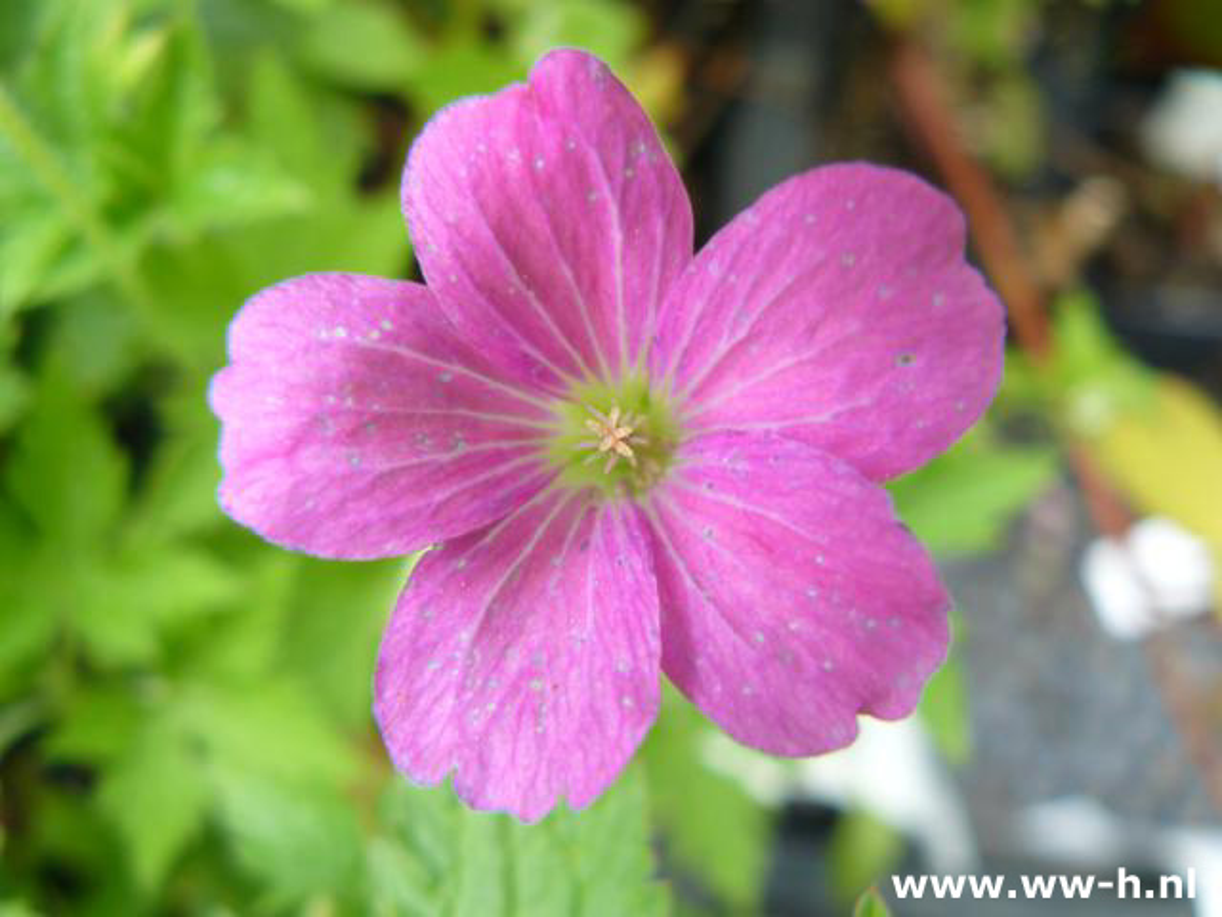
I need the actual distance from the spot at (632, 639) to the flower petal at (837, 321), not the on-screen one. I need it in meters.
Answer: 0.016 m.
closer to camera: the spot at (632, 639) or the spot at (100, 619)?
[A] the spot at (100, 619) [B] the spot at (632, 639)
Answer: B
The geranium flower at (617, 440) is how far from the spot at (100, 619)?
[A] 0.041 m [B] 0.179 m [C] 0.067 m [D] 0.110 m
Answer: A
